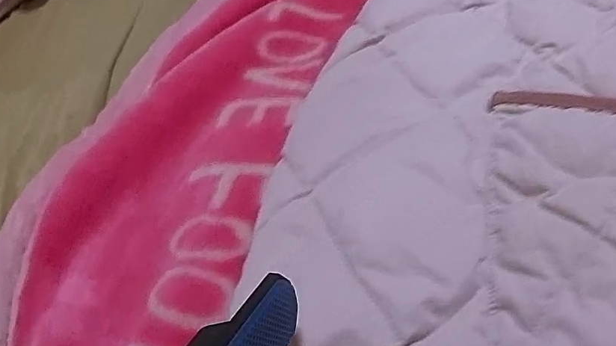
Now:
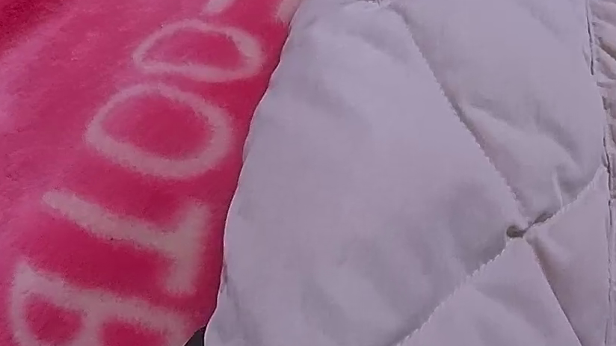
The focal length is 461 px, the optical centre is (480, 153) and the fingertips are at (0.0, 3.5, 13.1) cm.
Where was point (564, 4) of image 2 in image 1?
[457, 151]
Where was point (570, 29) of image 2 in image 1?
[456, 176]
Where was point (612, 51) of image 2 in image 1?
[505, 178]
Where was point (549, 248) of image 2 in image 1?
out of view
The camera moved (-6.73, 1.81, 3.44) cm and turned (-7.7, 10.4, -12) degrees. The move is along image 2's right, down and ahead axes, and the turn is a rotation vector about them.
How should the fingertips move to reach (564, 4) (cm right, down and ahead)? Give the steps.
Same point in image 1: (457, 151)
Lens distortion: small
Corrected for the turn = (457, 151) rotated by (7.7, -10.4, 12) degrees = (379, 74)
Parallax in x = 379 - 564 = -185 px
Pixels from centre = 379 - 480 = -101 px
Depth = (focal length * move right - pixels from centre * move ahead) / parallax = (461 * (-6.73) - (-101) * 3.44) / (-185) = (-3102.53 - (-347.44)) / (-185) = -2755.09 / (-185) = 14.9 cm
Right of the camera: about 2.8 cm
Down from the camera: about -5.0 cm
From the fingertips = (right, down, depth) - fingertips = (2.8, -5.0, 14.9) - (0.0, 3.5, 13.1) = (2.8, -8.5, 1.8) cm
Between the fingers? no
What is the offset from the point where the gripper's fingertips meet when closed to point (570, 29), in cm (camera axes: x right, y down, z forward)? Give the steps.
Same point in image 1: (456, 176)
Lens distortion: small
Corrected for the turn = (456, 176) rotated by (7.7, -10.4, 12) degrees = (373, 99)
Parallax in x = 373 - 570 = -197 px
Pixels from centre = 373 - 480 = -107 px
Depth = (focal length * move right - pixels from centre * move ahead) / parallax = (461 * (-6.73) - (-107) * 3.44) / (-197) = (-3102.53 - (-368.08)) / (-197) = -2734.45 / (-197) = 13.9 cm
Right of the camera: about 2.8 cm
Down from the camera: about -3.9 cm
From the fingertips = (right, down, depth) - fingertips = (2.8, -3.9, 13.9) - (0.0, 3.5, 13.1) = (2.8, -7.4, 0.8) cm
Between the fingers? no
